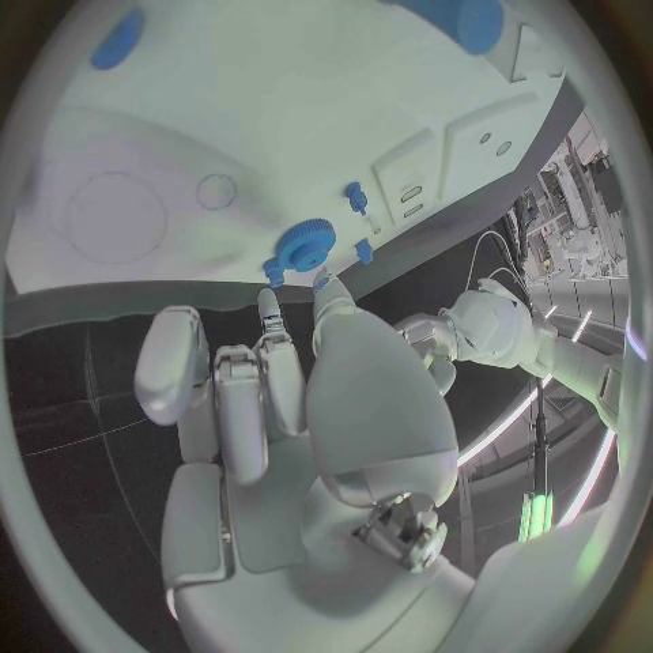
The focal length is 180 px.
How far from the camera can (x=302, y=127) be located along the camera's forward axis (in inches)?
2.57

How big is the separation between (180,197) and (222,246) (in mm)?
55

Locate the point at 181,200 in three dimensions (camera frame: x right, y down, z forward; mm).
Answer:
(-75, -55, 73)

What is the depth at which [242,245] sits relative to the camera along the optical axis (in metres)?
0.137

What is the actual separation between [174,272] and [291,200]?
4.15 inches

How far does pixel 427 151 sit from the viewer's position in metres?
0.101

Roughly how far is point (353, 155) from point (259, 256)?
10.8 centimetres

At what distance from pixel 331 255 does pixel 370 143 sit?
0.473 feet

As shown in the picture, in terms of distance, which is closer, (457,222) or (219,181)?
(219,181)

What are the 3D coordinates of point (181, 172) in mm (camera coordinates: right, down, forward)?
(-66, -59, 60)

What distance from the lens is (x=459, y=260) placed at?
57.3cm

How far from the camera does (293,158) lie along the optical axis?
8.4cm

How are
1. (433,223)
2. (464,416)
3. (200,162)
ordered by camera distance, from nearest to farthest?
(200,162) < (433,223) < (464,416)

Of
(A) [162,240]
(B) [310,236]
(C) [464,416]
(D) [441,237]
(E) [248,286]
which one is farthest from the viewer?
(C) [464,416]

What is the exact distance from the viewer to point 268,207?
4.47 inches

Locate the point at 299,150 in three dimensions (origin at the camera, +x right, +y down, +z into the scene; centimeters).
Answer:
(-1.1, -7.5, 8.0)

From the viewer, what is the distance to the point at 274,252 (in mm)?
170

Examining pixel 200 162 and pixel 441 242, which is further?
pixel 441 242

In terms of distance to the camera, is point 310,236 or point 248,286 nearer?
point 310,236

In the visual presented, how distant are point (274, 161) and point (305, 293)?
10.90 inches

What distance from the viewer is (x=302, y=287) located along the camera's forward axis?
314 mm

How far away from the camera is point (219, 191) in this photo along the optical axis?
0.083 m

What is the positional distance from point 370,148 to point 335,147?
27 millimetres
